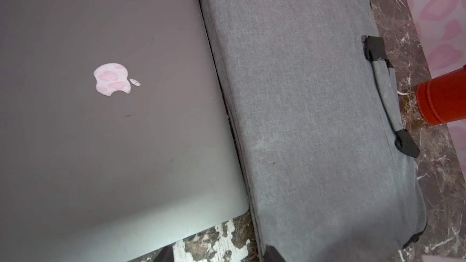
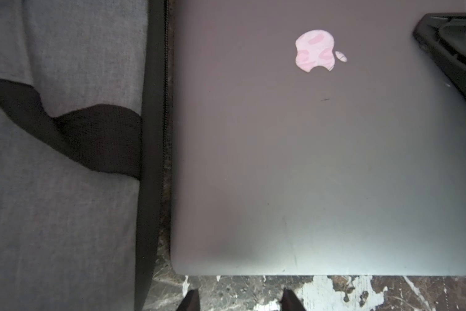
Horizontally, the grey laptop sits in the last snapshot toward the right.
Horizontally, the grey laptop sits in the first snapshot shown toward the left.
